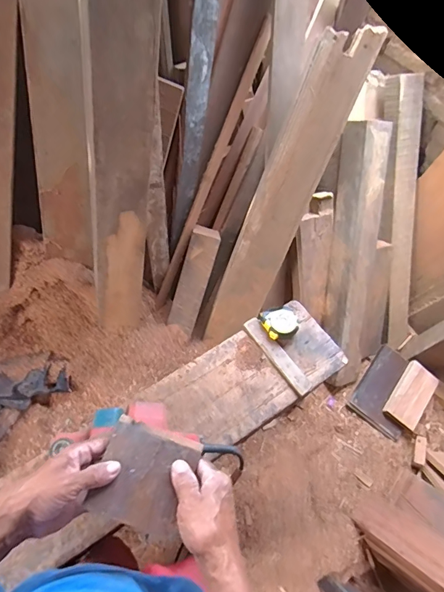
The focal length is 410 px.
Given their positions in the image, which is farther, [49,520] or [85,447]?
[85,447]

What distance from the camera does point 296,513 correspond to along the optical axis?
3.996ft

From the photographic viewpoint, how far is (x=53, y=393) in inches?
40.82

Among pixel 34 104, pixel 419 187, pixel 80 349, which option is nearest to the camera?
pixel 34 104

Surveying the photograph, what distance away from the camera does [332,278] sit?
1252 millimetres

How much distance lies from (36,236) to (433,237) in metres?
1.19

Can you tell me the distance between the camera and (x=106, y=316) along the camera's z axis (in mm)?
1036

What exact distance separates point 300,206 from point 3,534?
893 millimetres

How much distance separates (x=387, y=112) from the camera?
1.17m

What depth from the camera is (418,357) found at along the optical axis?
1364 mm

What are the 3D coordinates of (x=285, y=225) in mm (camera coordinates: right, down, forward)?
(168, -186, 1074)

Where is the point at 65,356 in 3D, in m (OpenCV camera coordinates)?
(-0.406, 0.155, 1.057)

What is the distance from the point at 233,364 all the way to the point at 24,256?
1.905 ft

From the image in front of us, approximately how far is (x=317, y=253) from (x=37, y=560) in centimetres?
98.3

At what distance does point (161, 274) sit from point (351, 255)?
1.829 ft

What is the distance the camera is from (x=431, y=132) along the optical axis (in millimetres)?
1243

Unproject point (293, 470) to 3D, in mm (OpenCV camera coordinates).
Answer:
(222, 544, 1272)

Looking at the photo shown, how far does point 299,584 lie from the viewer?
113.2 centimetres

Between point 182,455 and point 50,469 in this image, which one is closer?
point 50,469

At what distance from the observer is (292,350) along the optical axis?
0.87 meters

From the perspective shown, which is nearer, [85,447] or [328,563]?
[85,447]

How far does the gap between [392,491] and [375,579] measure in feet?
0.79

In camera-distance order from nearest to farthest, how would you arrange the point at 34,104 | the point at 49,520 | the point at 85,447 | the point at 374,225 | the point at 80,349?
the point at 49,520
the point at 85,447
the point at 34,104
the point at 80,349
the point at 374,225
